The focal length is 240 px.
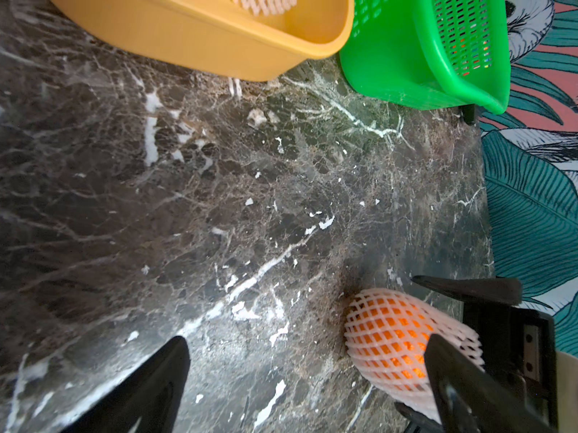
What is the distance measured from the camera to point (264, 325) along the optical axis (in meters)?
0.178

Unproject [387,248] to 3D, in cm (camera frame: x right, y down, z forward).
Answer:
(11.7, 3.5, 27.9)

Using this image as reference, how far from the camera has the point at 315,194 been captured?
213mm

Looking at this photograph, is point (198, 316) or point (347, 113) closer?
point (198, 316)

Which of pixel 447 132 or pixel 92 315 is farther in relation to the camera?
pixel 447 132

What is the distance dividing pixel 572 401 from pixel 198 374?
0.240m

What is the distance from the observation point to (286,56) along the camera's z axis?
5.14 inches

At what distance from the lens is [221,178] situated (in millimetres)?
163

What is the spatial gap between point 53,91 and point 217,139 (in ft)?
0.249

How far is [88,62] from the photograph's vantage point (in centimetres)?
12.4

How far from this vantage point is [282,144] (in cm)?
19.4

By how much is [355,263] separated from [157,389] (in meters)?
0.194

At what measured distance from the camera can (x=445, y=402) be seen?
82 mm

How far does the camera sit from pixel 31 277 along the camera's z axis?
0.111m

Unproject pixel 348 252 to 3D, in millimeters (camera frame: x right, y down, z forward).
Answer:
(59, 33, 236)

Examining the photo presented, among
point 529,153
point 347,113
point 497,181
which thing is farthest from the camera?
point 497,181

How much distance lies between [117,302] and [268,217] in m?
0.098

